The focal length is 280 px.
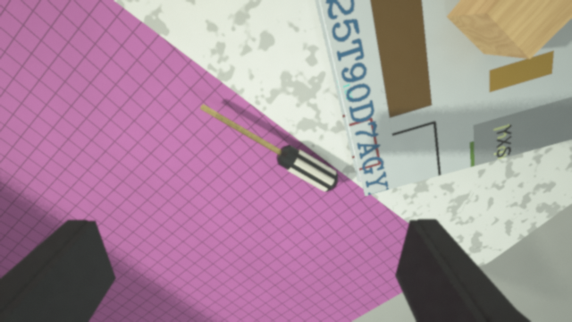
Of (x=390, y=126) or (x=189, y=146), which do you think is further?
(x=189, y=146)

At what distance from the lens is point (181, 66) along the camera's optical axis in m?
0.17

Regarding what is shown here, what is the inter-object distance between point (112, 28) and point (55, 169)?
0.11 meters

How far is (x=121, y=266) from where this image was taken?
23.7cm

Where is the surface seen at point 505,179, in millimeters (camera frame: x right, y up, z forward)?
(162, -14, 208)

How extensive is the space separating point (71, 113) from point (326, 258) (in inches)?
8.48

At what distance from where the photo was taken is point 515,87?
16.0 cm

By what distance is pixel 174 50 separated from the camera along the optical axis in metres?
0.17

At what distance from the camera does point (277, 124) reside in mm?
189

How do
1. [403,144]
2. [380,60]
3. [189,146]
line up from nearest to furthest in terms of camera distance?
1. [380,60]
2. [403,144]
3. [189,146]

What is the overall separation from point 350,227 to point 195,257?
0.13 m

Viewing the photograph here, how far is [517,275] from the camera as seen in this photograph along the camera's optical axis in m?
1.12

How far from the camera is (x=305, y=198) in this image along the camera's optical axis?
21.4 centimetres

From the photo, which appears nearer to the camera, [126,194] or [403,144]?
[403,144]

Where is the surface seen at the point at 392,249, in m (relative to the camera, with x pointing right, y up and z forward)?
(0.090, -0.075, 0.237)

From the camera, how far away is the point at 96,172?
0.20m

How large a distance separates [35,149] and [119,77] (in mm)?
83
